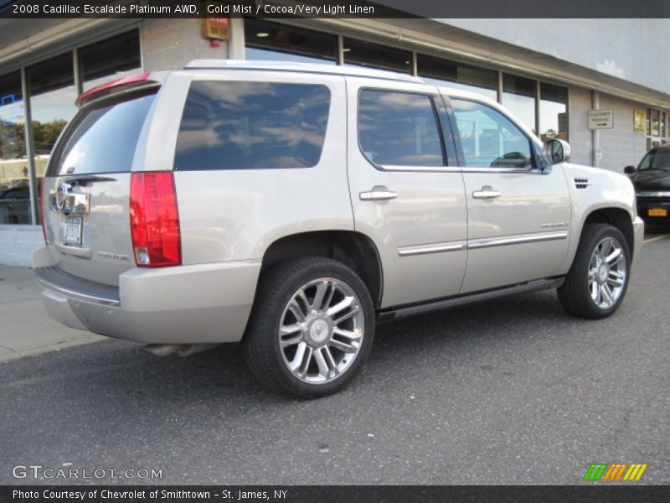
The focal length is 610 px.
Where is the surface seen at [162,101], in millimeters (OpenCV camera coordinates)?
(-919, -794, 3254)

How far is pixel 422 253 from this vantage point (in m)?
4.05

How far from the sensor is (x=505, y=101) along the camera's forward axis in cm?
1346

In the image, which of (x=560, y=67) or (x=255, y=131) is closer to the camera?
(x=255, y=131)

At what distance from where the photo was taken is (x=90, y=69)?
29.9 ft

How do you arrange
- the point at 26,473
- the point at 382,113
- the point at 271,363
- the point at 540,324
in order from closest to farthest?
the point at 26,473 → the point at 271,363 → the point at 382,113 → the point at 540,324

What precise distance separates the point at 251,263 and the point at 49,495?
4.70 ft

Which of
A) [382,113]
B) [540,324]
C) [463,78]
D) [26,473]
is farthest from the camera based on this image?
[463,78]

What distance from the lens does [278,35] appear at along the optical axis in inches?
332

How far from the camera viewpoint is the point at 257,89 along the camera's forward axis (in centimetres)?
357

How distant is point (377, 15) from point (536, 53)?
4.72 metres

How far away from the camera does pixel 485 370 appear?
4.17 meters

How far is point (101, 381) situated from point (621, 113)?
1831 cm

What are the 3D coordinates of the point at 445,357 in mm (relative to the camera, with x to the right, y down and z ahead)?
(805, 774, 4477)

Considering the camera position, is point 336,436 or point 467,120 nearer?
point 336,436

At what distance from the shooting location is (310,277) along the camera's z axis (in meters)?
3.55

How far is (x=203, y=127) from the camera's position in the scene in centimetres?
333

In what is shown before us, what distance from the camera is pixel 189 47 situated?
7.39 meters

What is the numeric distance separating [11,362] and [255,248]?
2660 millimetres

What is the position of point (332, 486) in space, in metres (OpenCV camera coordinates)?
(-0.01, 1.03, 2.69)

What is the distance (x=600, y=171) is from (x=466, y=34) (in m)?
5.67

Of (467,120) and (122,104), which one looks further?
(467,120)

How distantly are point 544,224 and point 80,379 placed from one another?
365 centimetres
